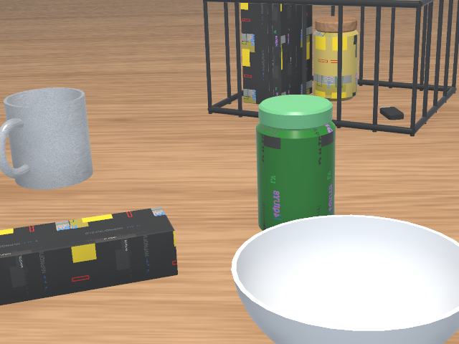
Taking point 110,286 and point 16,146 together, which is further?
point 16,146

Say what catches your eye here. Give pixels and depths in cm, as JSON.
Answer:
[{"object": "plug", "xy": [391, 112], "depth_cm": 93.8}, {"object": "mug", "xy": [46, 138], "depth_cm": 73.1}]

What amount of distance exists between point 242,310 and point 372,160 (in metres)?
0.34

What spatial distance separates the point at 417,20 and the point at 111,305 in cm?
49.6

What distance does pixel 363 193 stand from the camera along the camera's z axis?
70.6 centimetres

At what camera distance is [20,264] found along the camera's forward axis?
1.722 ft

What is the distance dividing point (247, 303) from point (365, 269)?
0.12 m

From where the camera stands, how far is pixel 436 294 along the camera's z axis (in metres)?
0.48

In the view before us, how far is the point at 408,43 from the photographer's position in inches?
55.87

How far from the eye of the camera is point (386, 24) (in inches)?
64.39

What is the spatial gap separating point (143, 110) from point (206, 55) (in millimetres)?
127

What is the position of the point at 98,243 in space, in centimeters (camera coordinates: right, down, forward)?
(-9.6, 5.2, 53.7)

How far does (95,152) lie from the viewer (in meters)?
0.86

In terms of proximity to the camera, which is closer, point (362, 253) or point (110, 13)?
point (362, 253)

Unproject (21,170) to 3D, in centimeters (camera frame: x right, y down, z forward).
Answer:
(-20.8, -0.1, 73.4)

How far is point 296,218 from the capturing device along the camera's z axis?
597 mm

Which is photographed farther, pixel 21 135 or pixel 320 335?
pixel 21 135

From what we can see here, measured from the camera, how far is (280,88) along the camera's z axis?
1.00m
